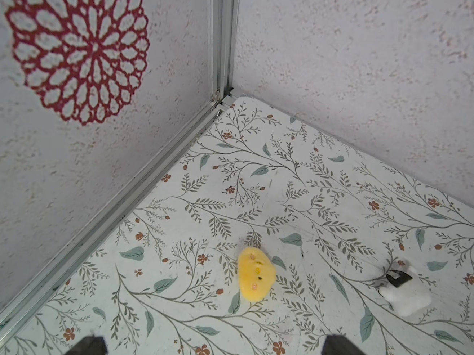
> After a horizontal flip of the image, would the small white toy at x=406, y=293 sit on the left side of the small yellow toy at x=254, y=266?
yes
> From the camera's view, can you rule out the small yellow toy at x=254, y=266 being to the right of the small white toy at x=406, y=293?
yes
